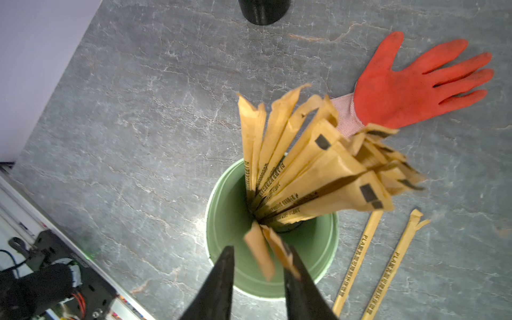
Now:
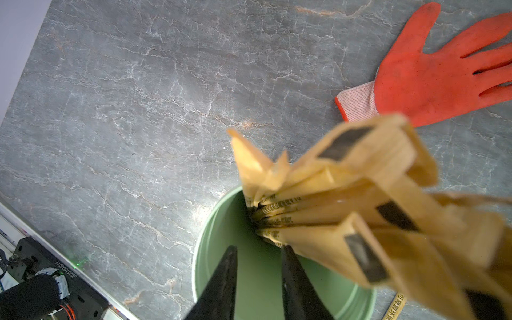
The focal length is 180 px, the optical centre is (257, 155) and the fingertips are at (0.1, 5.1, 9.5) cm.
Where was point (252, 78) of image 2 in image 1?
[252, 90]
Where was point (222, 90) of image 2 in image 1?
[227, 100]
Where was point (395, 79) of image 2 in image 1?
[370, 91]
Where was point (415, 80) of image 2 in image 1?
[387, 92]
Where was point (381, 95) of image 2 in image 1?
[359, 104]
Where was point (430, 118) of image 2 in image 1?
[400, 122]
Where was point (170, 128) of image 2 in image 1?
[181, 132]
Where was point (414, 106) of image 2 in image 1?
[387, 112]
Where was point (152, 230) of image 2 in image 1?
[161, 222]
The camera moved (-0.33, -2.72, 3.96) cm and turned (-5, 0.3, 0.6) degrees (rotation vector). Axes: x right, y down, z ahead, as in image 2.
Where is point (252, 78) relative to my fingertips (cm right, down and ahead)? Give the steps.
Same point in image 1: (252, 90)
Lens distortion: small
Corrected for the turn = (252, 90) rotated by (5, -0.3, -0.6) degrees = (250, 72)
Disparity in y = 72 - 78 = -6 px, too small to triangulate
Estimated depth ≈ 26.0 cm
Right of the camera ≈ -0.7 cm
Down from the camera ≈ -10.5 cm
Offset = (right, down, depth) - fingertips = (-0.7, -10.5, 26.0) - (0.1, 5.1, 9.5) = (-0.8, -15.6, 16.5) cm
Would the fingertips close on that exact spot? no
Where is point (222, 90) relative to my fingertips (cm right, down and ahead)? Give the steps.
Same point in image 1: (227, 100)
Lens distortion: small
Corrected for the turn = (227, 100) rotated by (5, -0.3, -0.6) degrees = (224, 83)
Disparity in y = 83 - 90 = -7 px, too small to triangulate
Estimated depth ≈ 26.7 cm
Right of the camera ≈ -5.1 cm
Down from the camera ≈ -9.1 cm
Offset = (right, down, depth) - fingertips = (-5.1, -9.1, 26.7) - (0.1, 5.1, 9.5) = (-5.2, -14.2, 17.2) cm
Would the fingertips close on that exact spot? no
